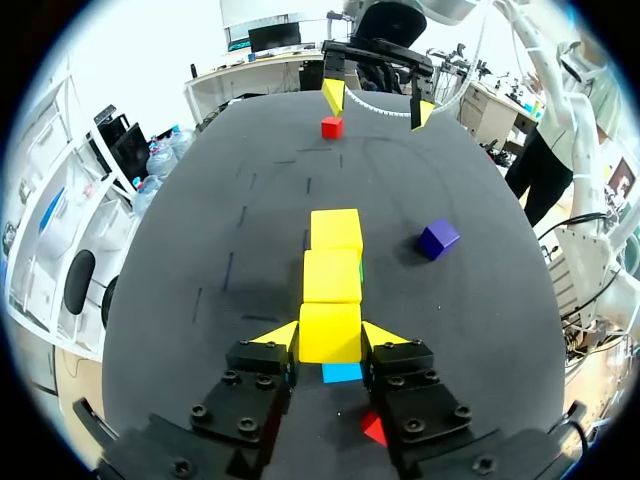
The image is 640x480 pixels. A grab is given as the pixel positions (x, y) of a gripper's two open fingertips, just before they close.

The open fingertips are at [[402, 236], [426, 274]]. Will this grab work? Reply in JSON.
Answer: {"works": false, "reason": "misses"}

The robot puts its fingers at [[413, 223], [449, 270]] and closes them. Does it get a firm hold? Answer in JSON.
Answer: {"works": true}

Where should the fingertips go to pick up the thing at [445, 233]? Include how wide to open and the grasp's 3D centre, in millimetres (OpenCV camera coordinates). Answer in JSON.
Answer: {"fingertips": [[422, 225], [450, 263]], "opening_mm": 57, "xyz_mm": [122, -1, 220]}

